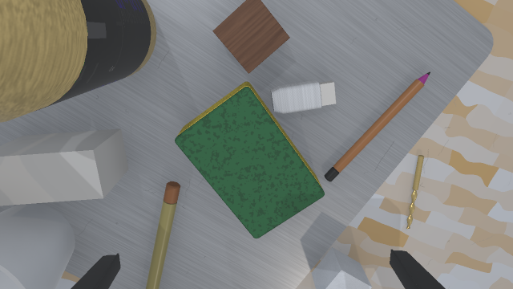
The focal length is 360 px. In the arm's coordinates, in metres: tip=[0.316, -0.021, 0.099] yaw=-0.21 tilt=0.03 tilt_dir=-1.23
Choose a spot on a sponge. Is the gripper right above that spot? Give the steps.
Sponge: at (250, 160)
Going straight down, the gripper lands at: (251, 156)
Offset right in the image ≈ 0.000 m
Offset up in the image ≈ -0.003 m
Image right, in the arm's axes = (cos(yaw), sin(yaw)) = (cos(-0.21), sin(-0.21)) = (0.978, -0.208)
Image up, in the arm's axes = (-sin(yaw), cos(yaw)) = (0.208, 0.978)
Move = offset right · image right + offset up · image up = 0.000 · (0.978, -0.208) + (-0.003) · (0.208, 0.978) = (-0.001, -0.003) m
New position = tip + move = (0.316, -0.021) + (-0.001, -0.003) = (0.315, -0.024) m
Distance to move = √((-0.001)² + (-0.003)²) = 0.003 m
Lined up (within 0.02 m)? 0.003 < 0.02, so yes
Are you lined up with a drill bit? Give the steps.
Drill bit: at (415, 189)
Going straight down, the gripper lands at: (251, 156)
Offset right in the image ≈ 0.128 m
Offset up in the image ≈ -0.040 m
Image right, in the arm's axes = (cos(yaw), sin(yaw)) = (cos(-0.21), sin(-0.21)) = (0.978, -0.208)
Image up, in the arm's axes = (-sin(yaw), cos(yaw)) = (0.208, 0.978)
Move = offset right · image right + offset up · image up = 0.128 · (0.978, -0.208) + (-0.040) · (0.208, 0.978) = (0.117, -0.066) m
New position = tip + move = (0.316, -0.021) + (0.117, -0.066) = (0.433, -0.087) m
Distance to move = √(0.117² + (-0.066)²) = 0.134 m
Lined up (within 0.02 m)? 0.134 ≥ 0.02, so no
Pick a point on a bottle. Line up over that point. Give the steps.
Bottle: at (68, 49)
Going straight down, the gripper lands at: (251, 156)
Offset right in the image ≈ -0.063 m
Offset up in the image ≈ 0.072 m
Image right, in the arm's axes = (cos(yaw), sin(yaw)) = (cos(-0.21), sin(-0.21)) = (0.978, -0.208)
Image up, in the arm's axes = (-sin(yaw), cos(yaw)) = (0.208, 0.978)
Move = offset right · image right + offset up · image up = -0.063 · (0.978, -0.208) + 0.072 · (0.208, 0.978) = (-0.047, 0.084) m
New position = tip + move = (0.316, -0.021) + (-0.047, 0.084) = (0.269, 0.063) m
Distance to move = √((-0.047)² + 0.084²) = 0.096 m
Already lined up (within 0.02 m)? 0.096 ≥ 0.02, so no
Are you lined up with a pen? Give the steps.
Pen: at (377, 127)
Going straight down, the gripper lands at: (251, 156)
Offset right in the image ≈ 0.092 m
Offset up in the image ≈ 0.011 m
Image right, in the arm's axes = (cos(yaw), sin(yaw)) = (cos(-0.21), sin(-0.21)) = (0.978, -0.208)
Image up, in the arm's axes = (-sin(yaw), cos(yaw)) = (0.208, 0.978)
Move = offset right · image right + offset up · image up = 0.092 · (0.978, -0.208) + 0.011 · (0.208, 0.978) = (0.092, -0.008) m
New position = tip + move = (0.316, -0.021) + (0.092, -0.008) = (0.408, -0.029) m
Distance to move = √(0.092² + (-0.008)²) = 0.092 m
Lined up (within 0.02 m)? 0.092 ≥ 0.02, so no
